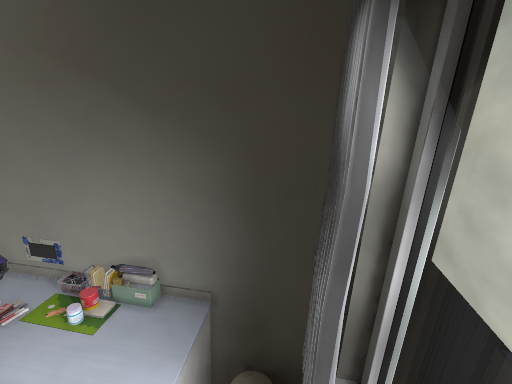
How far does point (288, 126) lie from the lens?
3.718 feet

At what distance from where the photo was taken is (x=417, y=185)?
663mm

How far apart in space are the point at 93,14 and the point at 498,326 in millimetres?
3757

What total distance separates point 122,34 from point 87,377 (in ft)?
4.606

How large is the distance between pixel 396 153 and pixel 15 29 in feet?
5.473

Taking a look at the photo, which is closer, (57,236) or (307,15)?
(307,15)

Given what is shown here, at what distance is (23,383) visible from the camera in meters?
0.998

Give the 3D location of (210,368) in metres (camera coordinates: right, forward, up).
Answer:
(-0.279, 1.616, -1.081)

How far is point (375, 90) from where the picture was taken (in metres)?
0.524

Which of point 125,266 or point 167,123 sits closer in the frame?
point 167,123

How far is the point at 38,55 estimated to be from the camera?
1214 millimetres

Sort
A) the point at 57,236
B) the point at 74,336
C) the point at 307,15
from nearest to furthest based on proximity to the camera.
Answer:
1. the point at 307,15
2. the point at 74,336
3. the point at 57,236

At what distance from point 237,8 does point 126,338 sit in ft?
4.898

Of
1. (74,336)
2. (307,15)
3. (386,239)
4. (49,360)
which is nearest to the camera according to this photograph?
(386,239)

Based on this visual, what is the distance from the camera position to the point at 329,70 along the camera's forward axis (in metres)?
1.046

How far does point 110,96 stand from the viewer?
1.218m

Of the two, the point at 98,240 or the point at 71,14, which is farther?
the point at 98,240

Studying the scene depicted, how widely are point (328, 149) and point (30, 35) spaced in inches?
56.36

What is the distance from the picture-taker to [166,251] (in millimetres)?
1424

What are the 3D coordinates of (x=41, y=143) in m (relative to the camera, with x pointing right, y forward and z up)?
(-1.096, 1.349, 0.248)

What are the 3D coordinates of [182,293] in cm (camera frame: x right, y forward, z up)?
(-40.9, 146.9, -56.5)

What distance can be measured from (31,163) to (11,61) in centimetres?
48.9

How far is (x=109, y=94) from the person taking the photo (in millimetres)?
1216
